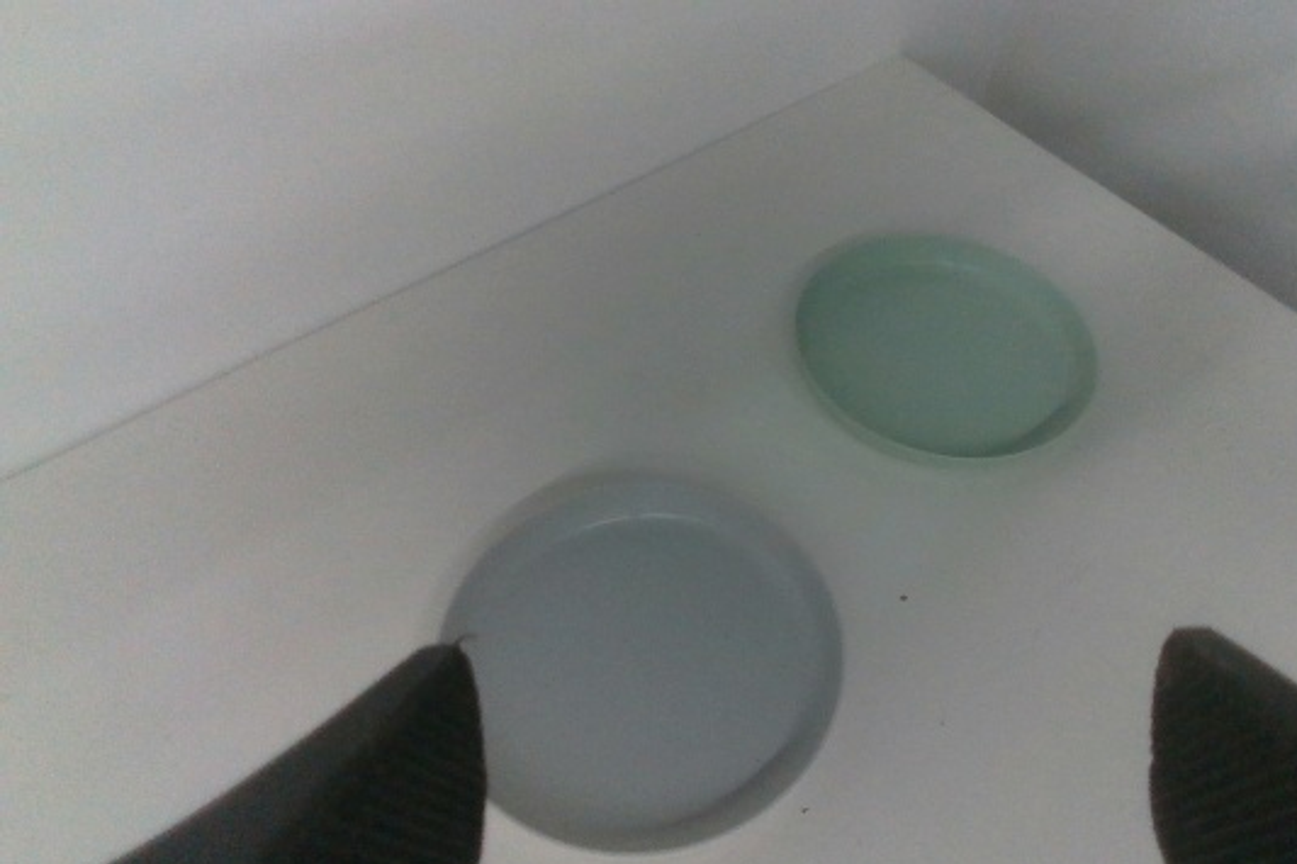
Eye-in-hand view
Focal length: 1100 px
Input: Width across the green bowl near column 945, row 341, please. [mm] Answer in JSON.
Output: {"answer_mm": 185}
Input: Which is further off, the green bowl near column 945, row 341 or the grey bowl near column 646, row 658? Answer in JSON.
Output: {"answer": "green bowl"}
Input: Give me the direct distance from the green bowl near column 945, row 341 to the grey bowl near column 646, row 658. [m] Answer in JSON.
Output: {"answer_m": 0.285}
